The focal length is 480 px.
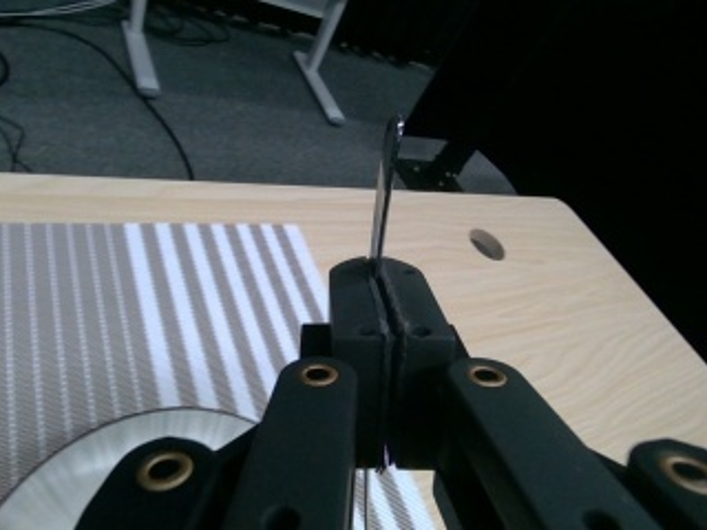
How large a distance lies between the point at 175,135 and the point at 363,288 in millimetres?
1615

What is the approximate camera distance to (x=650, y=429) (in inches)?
19.16

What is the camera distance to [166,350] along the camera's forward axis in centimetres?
31.0

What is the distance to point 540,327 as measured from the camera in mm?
513

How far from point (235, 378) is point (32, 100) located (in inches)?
57.75

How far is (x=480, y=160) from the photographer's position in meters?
2.326

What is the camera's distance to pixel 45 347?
0.907ft

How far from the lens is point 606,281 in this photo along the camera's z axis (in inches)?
25.43

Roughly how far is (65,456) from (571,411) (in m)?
0.411

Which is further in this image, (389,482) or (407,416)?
(389,482)

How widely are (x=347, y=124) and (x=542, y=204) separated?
1497 millimetres

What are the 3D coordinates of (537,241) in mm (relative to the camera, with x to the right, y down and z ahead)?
(239, -30, 635)

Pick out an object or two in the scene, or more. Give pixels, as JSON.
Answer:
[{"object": "fork handle", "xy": [387, 188]}]

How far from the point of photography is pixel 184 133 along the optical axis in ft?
5.147

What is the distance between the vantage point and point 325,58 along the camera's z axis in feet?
8.013

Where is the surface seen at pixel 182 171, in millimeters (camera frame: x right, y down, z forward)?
(-527, -289, 1448)

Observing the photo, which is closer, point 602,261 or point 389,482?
point 389,482

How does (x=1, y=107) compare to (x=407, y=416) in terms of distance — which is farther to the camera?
(x=1, y=107)
